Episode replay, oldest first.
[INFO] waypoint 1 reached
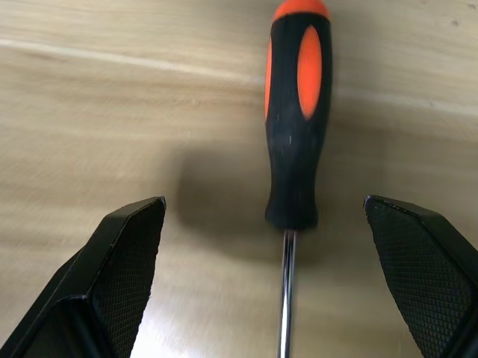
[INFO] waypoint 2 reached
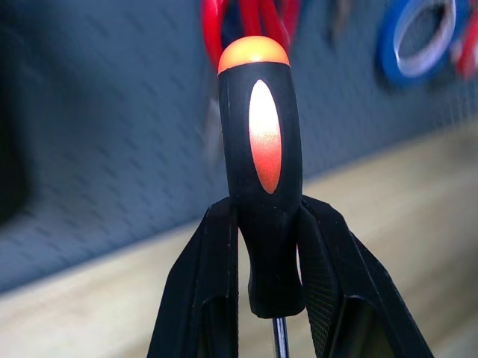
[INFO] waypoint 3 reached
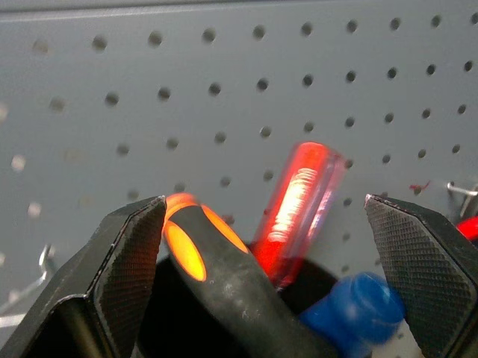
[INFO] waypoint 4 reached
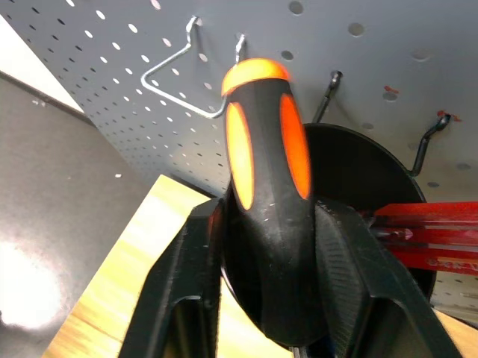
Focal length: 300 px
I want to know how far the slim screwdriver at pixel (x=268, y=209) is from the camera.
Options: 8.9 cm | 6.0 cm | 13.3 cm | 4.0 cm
8.9 cm
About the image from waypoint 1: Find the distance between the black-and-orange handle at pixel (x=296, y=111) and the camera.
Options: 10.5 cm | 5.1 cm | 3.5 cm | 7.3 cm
10.5 cm
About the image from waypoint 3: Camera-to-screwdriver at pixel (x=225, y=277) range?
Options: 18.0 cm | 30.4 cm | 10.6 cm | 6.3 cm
10.6 cm
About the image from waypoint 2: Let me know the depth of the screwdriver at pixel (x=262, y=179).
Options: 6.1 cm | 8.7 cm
8.7 cm
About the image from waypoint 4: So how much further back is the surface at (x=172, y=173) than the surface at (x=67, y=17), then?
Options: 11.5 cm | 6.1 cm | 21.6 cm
21.6 cm
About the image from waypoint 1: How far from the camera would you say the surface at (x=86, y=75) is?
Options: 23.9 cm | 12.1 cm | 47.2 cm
12.1 cm
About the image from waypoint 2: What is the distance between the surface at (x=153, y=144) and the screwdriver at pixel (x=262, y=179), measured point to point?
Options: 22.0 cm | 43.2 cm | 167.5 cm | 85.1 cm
22.0 cm
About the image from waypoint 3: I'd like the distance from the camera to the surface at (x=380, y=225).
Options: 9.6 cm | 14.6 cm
9.6 cm
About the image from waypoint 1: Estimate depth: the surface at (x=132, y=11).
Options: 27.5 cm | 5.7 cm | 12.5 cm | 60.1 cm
12.5 cm
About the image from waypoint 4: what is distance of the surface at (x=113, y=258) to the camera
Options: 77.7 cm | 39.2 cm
39.2 cm
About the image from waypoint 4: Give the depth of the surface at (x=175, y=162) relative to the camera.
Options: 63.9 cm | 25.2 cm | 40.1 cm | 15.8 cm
40.1 cm
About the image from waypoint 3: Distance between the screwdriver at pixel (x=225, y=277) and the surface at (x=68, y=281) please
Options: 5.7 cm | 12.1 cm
5.7 cm
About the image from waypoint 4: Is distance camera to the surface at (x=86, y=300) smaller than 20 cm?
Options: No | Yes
No
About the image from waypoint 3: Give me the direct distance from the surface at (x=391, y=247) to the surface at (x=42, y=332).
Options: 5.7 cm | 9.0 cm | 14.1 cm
9.0 cm
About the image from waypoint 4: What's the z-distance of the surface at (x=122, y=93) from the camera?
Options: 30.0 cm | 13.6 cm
30.0 cm
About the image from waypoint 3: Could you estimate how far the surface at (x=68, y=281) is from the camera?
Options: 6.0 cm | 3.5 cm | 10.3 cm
6.0 cm
